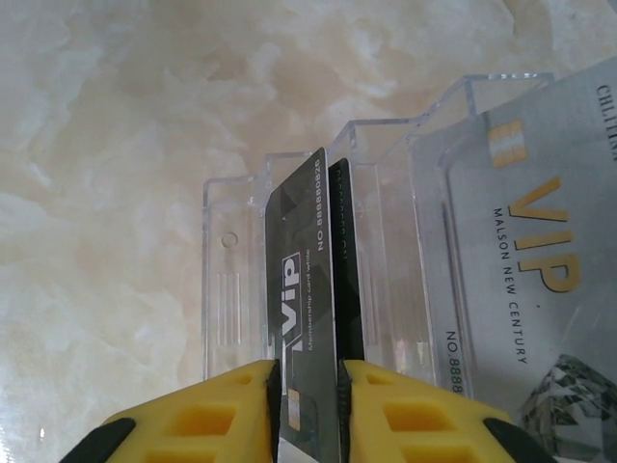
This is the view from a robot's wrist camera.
Looking through the camera, the dark grey-black card at <300, 280> is about 111 millimetres away.
Of the silver VIP card at <521, 251> and the spot at pixel <429, 402>, the one in front from the camera's view is the spot at pixel <429, 402>.
The z-distance from the camera to the spot at pixel <203, 322> is 166 millimetres.
Measured from the camera, the closer of the spot at pixel <571, 53> and the spot at pixel <298, 396> is the spot at pixel <298, 396>.
From the viewpoint of this photo, the spot at pixel <212, 225> is 176 millimetres away.
The depth at the spot at pixel <388, 358> is 170 millimetres.
The camera's distance to the spot at pixel <139, 378> comes out to 158 millimetres.
As the crow flies, the silver VIP card at <521, 251> to the dark grey-black card at <300, 280> is 58 millimetres.
